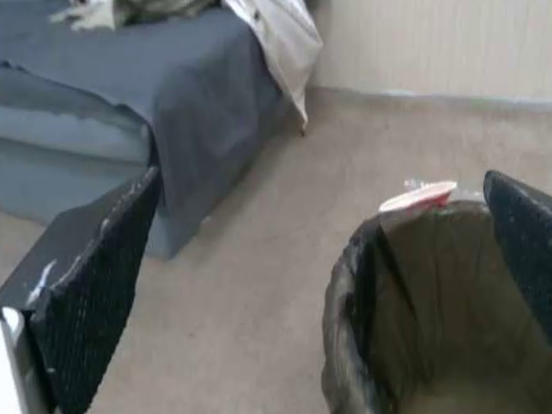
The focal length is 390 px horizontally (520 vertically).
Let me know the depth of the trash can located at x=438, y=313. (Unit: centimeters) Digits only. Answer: 41
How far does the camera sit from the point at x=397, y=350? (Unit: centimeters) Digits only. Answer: 43
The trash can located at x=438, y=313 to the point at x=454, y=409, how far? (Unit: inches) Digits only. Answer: 4
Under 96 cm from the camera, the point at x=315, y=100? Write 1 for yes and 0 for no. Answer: 0
